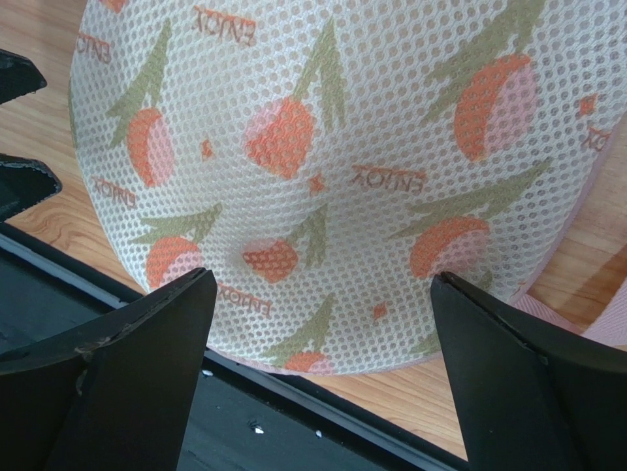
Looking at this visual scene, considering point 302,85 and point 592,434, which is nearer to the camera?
point 592,434

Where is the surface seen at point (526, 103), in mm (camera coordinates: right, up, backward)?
(59, 36, -114)

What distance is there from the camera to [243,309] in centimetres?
16.3

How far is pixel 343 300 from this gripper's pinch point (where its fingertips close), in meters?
0.011

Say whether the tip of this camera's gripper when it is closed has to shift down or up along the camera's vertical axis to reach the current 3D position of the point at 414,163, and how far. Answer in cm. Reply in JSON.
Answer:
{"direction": "up", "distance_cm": 3.9}

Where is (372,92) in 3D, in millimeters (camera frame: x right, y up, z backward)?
(17, 41, -120)

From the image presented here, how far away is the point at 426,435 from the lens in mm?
197

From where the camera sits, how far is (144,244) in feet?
0.554

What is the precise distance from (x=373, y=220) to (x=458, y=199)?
0.027 meters

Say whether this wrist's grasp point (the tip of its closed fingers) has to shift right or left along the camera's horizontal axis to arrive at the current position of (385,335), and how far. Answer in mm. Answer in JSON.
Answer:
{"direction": "right", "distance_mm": 24}

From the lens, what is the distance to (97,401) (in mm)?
78

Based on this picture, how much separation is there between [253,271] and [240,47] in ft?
0.247

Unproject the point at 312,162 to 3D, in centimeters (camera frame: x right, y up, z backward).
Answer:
(0.0, 2.3, -13.2)

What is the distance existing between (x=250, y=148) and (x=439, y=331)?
0.283 ft

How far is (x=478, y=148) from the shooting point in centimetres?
12.2

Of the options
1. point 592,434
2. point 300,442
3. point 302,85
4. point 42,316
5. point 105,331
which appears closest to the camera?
point 592,434

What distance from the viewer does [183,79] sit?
5.29 inches

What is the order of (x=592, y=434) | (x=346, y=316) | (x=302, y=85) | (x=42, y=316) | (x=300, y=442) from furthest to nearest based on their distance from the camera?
(x=42, y=316) > (x=300, y=442) > (x=346, y=316) > (x=302, y=85) > (x=592, y=434)

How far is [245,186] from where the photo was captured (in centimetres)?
14.2

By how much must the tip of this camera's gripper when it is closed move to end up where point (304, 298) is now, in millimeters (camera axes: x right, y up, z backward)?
(-6, -6, -5)

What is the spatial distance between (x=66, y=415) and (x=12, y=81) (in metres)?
0.162

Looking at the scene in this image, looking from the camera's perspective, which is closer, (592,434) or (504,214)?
(592,434)

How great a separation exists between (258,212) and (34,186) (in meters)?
0.070

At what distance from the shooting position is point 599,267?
147mm

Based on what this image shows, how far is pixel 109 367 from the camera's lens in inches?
3.23

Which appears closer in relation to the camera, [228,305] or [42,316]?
[228,305]

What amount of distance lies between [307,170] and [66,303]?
0.222 m
